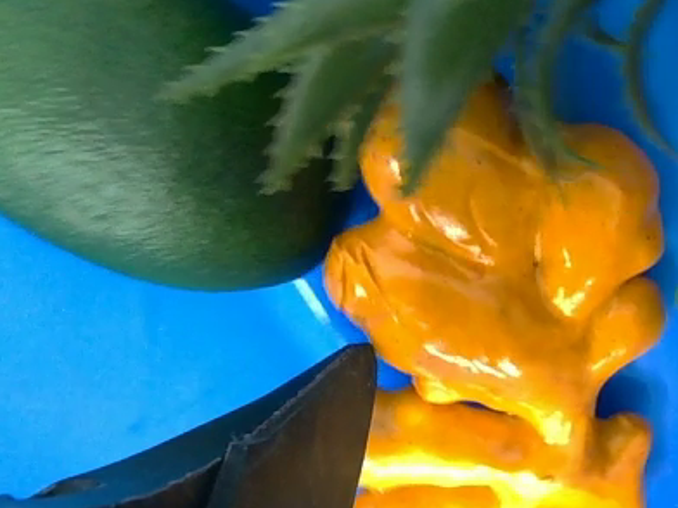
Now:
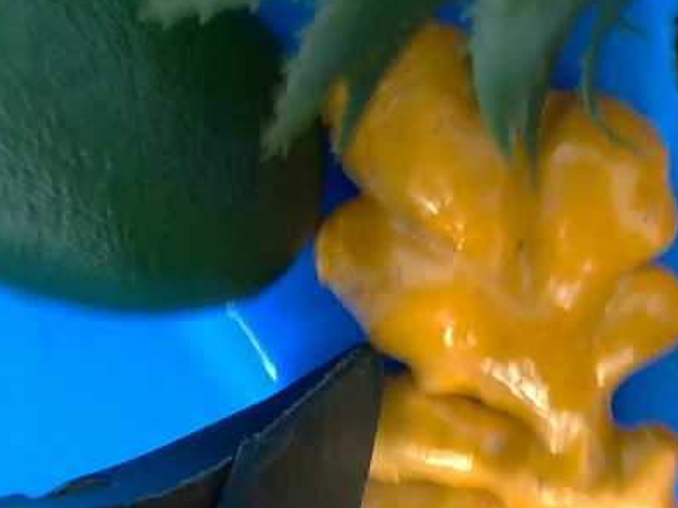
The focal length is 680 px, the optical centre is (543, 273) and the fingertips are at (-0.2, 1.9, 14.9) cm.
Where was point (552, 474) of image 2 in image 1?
[545, 464]
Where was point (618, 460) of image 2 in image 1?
[601, 448]
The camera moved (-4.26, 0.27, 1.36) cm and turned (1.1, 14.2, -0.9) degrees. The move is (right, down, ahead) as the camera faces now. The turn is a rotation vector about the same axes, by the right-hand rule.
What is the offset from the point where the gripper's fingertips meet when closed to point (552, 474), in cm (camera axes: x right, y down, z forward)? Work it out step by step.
Same point in image 1: (545, 464)
Lens distortion: small
Without the rotation = (545, 464) rotated by (-1.1, -14.2, 0.9) degrees = (369, 483)
Shift in x = 369 - 552 = -183 px
Pixels from centre = 369 - 543 = -174 px
Depth = (focal length · move right - pixels from centre · move ahead) / shift = (680 · (-4.26) - (-174) · 1.36) / (-183) = (-2896.8 - (-236.64)) / (-183) = -2660.16 / (-183) = 14.5 cm
Right of the camera = (x - centre x) · depth / focal length = (552 - 543) · 14.5 / 680 = 0.2 cm
Down from the camera = (y - centre y) · depth / focal length = (474 - 273) · 14.5 / 680 = 4.3 cm
Offset = (right, down, depth) - fingertips = (0.2, 4.3, 14.5) - (-0.2, 1.9, 14.9) = (0.4, 2.4, -0.4) cm
Between the fingers? maybe
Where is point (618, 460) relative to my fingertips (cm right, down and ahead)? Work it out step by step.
Same point in image 1: (601, 448)
Lens distortion: small
Without the rotation = (601, 448) rotated by (-1.1, -14.2, 0.9) degrees = (428, 463)
Shift in x = 428 - 618 = -190 px
Pixels from centre = 428 - 543 = -115 px
Depth = (focal length · move right - pixels from centre · move ahead) / shift = (680 · (-4.26) - (-115) · 1.36) / (-190) = (-2896.8 - (-156.4)) / (-190) = -2740.4 / (-190) = 14.4 cm
Right of the camera = (x - centre x) · depth / focal length = (618 - 543) · 14.4 / 680 = 1.6 cm
Down from the camera = (y - centre y) · depth / focal length = (460 - 273) · 14.4 / 680 = 4.0 cm
Offset = (right, down, depth) - fingertips = (1.6, 4.0, 14.4) - (-0.2, 1.9, 14.9) = (1.8, 2.1, -0.5) cm
Between the fingers? yes
